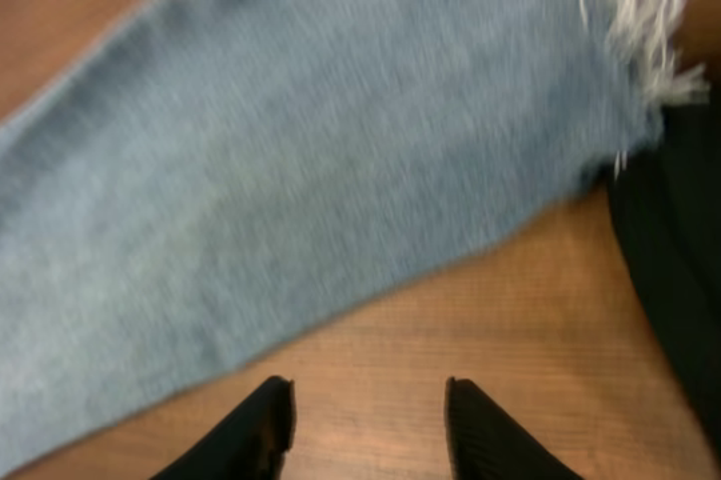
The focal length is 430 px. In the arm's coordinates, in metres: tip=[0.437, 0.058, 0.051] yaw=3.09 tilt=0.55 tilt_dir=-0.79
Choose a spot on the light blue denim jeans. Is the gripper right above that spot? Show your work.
Light blue denim jeans: pixel (289, 148)
Where the gripper would land: (444, 327)
Error right in the image ≈ -0.064 m
Error up in the image ≈ 0.066 m
Image right, in the arm's axes = (cos(yaw), sin(yaw)) = (cos(3.09), sin(3.09)) = (-0.999, 0.052)
Image up, in the arm's axes = (-sin(yaw), cos(yaw)) = (-0.052, -0.999)
Move = error right × image right + error up × image up = -0.064 × (-0.999, 0.052) + 0.066 × (-0.052, -0.999) = (0.061, -0.069) m
Goal = tip + move = (0.437, 0.058) + (0.061, -0.069) = (0.498, -0.011) m
Length of the move = √(0.061² + (-0.069)²) = 0.092 m
Lined up (within 0.02 m)? 0.092 ≥ 0.02, so no
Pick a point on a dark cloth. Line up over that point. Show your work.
Dark cloth: pixel (704, 195)
Where the gripper would land: (444, 327)
Error right in the image ≈ 0.070 m
Error up in the image ≈ 0.046 m
Image right, in the arm's axes = (cos(yaw), sin(yaw)) = (cos(3.09), sin(3.09)) = (-0.999, 0.052)
Image up, in the arm's axes = (-sin(yaw), cos(yaw)) = (-0.052, -0.999)
Move = error right × image right + error up × image up = 0.070 × (-0.999, 0.052) + 0.046 × (-0.052, -0.999) = (-0.072, -0.042) m
Goal = tip + move = (0.437, 0.058) + (-0.072, -0.042) = (0.365, 0.016) m
Length of the move = √((-0.072)² + (-0.042)²) = 0.083 m
Lined up to begin with (within 0.02 m)? 0.083 ≥ 0.02, so no
